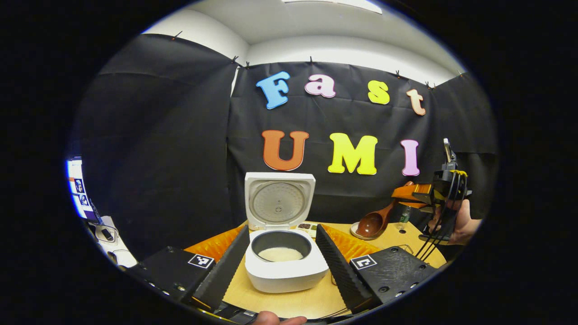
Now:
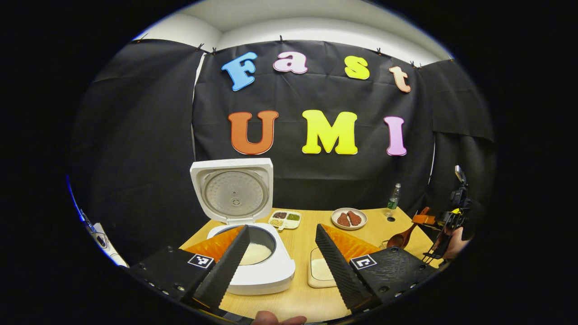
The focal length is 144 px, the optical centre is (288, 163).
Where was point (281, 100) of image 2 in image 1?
[311, 122]
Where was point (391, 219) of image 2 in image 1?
[403, 231]
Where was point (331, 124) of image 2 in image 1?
[355, 147]
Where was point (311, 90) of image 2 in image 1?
[338, 113]
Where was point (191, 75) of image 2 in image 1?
[226, 87]
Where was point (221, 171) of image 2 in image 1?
[272, 182]
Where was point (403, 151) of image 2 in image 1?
[416, 172]
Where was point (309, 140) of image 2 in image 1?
[334, 161]
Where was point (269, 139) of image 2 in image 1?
[299, 158]
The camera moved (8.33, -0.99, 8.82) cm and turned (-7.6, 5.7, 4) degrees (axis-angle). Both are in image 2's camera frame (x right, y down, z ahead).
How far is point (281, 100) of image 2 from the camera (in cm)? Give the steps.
Match in image 1: (311, 122)
Lens distortion: too large to triangulate
Estimated depth: about 77.9 cm
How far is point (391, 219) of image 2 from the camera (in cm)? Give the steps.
Match in image 1: (403, 231)
Lens distortion: too large to triangulate
Estimated depth: about 55.8 cm
